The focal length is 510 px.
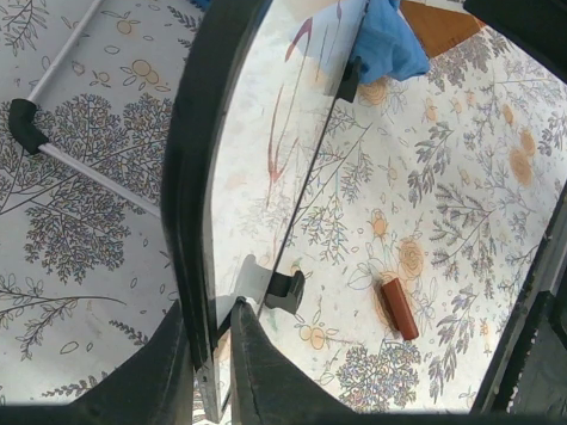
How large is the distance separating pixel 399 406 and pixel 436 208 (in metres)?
0.162

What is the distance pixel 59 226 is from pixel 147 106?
3.33 inches

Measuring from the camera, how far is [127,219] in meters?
0.247

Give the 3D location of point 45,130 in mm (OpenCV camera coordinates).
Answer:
(-112, -39, 232)

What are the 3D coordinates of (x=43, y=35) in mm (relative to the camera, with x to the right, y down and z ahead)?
(-118, -87, 244)

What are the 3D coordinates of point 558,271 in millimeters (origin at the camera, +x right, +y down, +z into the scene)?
(260, 58, 521)

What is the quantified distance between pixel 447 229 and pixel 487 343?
0.096m

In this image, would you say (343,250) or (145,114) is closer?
(145,114)

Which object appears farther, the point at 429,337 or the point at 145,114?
the point at 429,337

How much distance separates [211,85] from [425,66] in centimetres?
36.5

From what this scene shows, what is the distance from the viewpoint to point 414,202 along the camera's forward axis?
0.408m

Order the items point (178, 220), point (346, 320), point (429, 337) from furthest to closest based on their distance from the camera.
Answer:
1. point (429, 337)
2. point (346, 320)
3. point (178, 220)

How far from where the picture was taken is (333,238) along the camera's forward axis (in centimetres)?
33.9

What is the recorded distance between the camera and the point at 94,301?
22.5cm

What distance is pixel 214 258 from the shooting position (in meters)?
0.092

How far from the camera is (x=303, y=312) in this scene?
306 mm

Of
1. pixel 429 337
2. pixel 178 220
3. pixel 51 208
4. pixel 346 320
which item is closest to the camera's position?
pixel 178 220

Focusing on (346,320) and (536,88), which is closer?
(346,320)

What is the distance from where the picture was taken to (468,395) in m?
0.387

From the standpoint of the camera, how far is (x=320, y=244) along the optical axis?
330mm

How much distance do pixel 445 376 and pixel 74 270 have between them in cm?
27.7

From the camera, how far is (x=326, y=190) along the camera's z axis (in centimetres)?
34.7

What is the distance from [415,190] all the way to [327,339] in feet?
0.514
